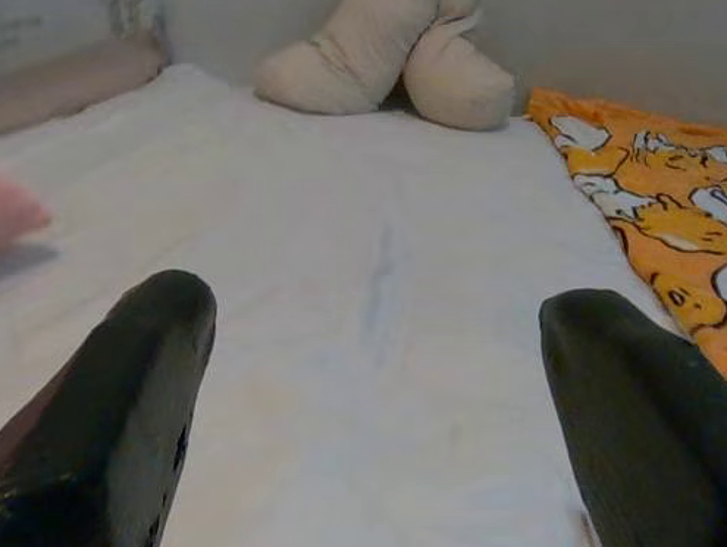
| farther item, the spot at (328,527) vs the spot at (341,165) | the spot at (341,165) |
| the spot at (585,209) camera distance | 77.7 cm |
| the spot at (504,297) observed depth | 55.4 cm |
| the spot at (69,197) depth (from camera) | 60.5 cm |
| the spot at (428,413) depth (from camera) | 40.3 cm |
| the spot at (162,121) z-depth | 87.0 cm |
